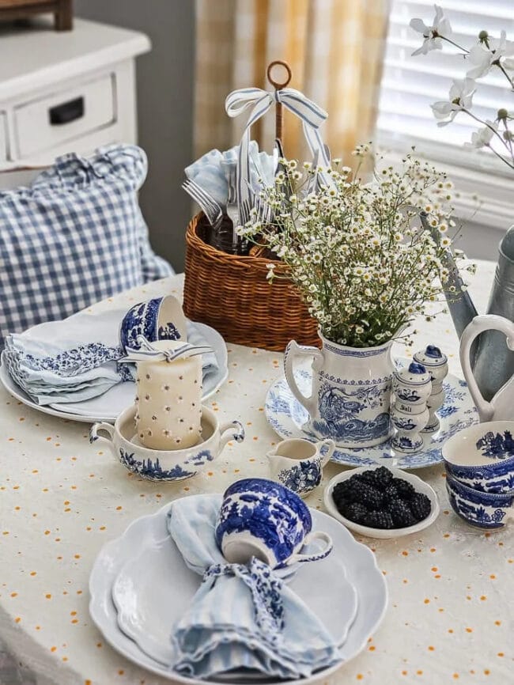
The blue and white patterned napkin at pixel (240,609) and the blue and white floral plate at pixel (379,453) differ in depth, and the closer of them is the blue and white patterned napkin.
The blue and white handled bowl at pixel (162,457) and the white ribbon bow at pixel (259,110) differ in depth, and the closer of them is the blue and white handled bowl.
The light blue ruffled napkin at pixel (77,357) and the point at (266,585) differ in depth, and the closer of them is the point at (266,585).
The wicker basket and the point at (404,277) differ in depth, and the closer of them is the point at (404,277).
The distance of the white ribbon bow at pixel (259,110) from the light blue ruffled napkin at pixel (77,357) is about 0.41 m.
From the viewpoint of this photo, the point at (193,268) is 1.86 m away.
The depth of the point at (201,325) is 1.86 m.
